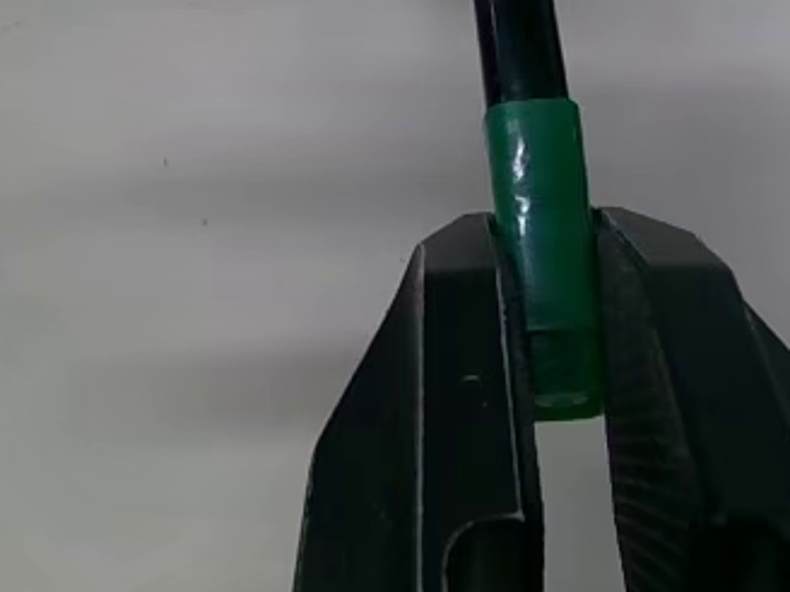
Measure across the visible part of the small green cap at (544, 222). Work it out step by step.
Physical span ≈ 3.3 cm
Edges: (529, 99), (570, 419)
Apparent span = sqrt((570 - 529)^2 + (419 - 99)^2) = 323 px
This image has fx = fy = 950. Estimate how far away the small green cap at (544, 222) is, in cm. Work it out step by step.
Distance = focal length * physical span / apparent span = 950 * 3.3 / 323 = 9.7 cm
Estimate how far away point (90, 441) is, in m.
0.165
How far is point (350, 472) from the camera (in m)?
0.065
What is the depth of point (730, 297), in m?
0.074
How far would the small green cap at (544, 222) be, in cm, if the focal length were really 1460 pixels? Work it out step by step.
Distance = focal length * physical span / apparent span = 1460 * 3.3 / 323 = 14.9 cm
